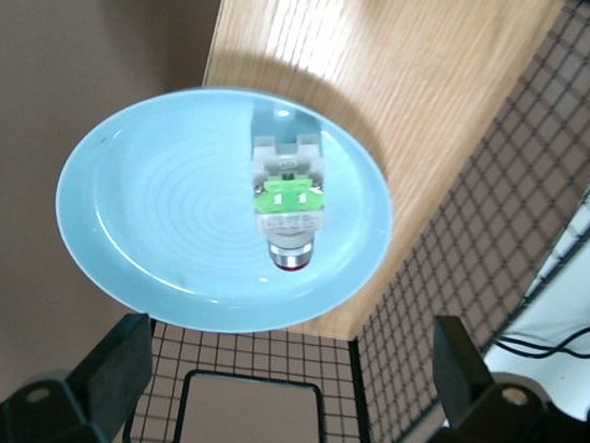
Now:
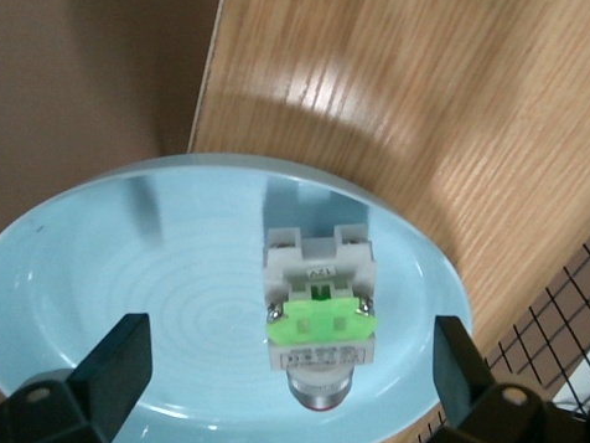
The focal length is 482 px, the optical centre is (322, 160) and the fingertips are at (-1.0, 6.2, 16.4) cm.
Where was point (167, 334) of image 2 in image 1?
[185, 223]
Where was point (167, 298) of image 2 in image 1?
[185, 194]
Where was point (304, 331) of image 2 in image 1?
[278, 202]
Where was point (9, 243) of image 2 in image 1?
[84, 150]
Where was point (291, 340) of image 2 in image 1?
[270, 209]
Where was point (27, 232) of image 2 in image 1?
[96, 142]
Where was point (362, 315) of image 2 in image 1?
[315, 192]
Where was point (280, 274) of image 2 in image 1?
[262, 165]
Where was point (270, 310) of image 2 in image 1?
[256, 189]
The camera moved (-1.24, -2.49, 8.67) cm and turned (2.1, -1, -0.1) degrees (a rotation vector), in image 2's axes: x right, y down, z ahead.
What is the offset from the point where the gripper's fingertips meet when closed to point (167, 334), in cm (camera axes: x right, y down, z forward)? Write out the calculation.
In image 1: (185, 223)
Lens distortion: small
With the camera's turn undone = (185, 223) rotated by (-2.1, 1, 0.1) degrees = (193, 240)
Parallax in y = 240 - 334 = -94 px
Pixels from centre = 240 - 160 = 80 px
Depth = (focal length * move down - pixels from centre * move ahead) / parallax = (482 * (-2.49) - 80 * 8.67) / (-94) = (-1200.18 - 693.6) / (-94) = -1893.78 / (-94) = 20.1 cm
Right of the camera = (x - centre x) * depth / focal length = (167 - 322) * 20.1 / 482 = -6.5 cm
Down from the camera = (y - centre y) * depth / focal length = (334 - 160) * 20.1 / 482 = 7.3 cm
From the fingertips = (right, down, depth) - fingertips = (-6.5, 7.3, 20.1) - (-1.0, 6.2, 16.4) = (-5.5, 1.1, 3.7) cm
Between the fingers? no
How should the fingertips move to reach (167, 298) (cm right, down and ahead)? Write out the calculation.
In image 1: (185, 194)
Lens distortion: small
With the camera's turn undone = (185, 194) rotated by (-2.1, 1, 0.1) degrees = (194, 211)
Parallax in y = 211 - 298 = -87 px
Pixels from centre = 211 - 160 = 51 px
Depth = (focal length * move down - pixels from centre * move ahead) / parallax = (482 * (-2.49) - 51 * 8.67) / (-87) = (-1200.18 - 442.17) / (-87) = -1642.35 / (-87) = 18.9 cm
Right of the camera = (x - centre x) * depth / focal length = (167 - 322) * 18.9 / 482 = -6.1 cm
Down from the camera = (y - centre y) * depth / focal length = (298 - 160) * 18.9 / 482 = 5.4 cm
From the fingertips = (right, down, depth) - fingertips = (-6.1, 5.4, 18.9) - (-1.0, 6.2, 16.4) = (-5.1, -0.8, 2.5) cm
Between the fingers? no
